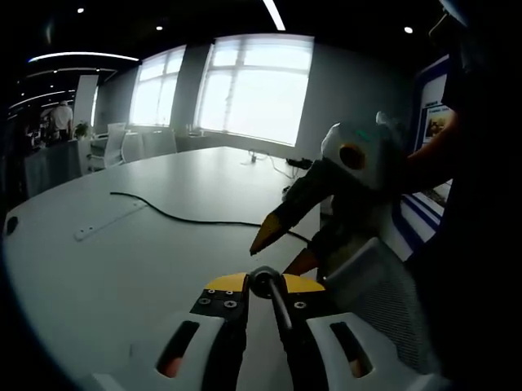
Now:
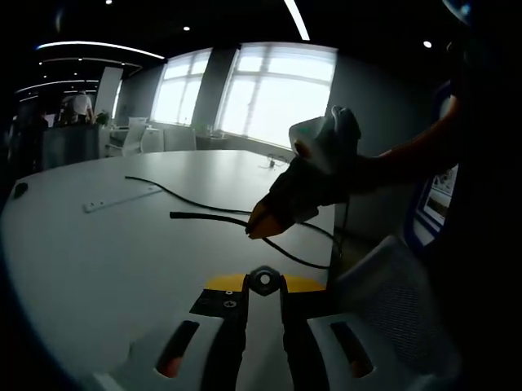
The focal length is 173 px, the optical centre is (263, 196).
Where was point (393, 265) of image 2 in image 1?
[378, 266]
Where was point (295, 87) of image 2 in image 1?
[272, 78]
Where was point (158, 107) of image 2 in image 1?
[136, 110]
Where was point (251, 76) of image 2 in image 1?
[227, 70]
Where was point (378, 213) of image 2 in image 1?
hidden
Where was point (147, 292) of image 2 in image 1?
[150, 315]
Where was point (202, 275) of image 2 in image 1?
[197, 291]
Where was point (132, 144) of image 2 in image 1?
[113, 152]
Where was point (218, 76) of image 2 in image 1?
[194, 73]
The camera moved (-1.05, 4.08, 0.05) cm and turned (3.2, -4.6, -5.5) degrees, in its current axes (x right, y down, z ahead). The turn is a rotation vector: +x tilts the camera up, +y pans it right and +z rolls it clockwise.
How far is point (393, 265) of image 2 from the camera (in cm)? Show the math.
In image 1: (378, 266)
Lens distortion: too large to triangulate
Depth by eye ≈ 21.8 cm
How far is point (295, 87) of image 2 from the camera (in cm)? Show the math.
In image 1: (272, 78)
Lens distortion: too large to triangulate
Depth by eye ≈ 222.9 cm
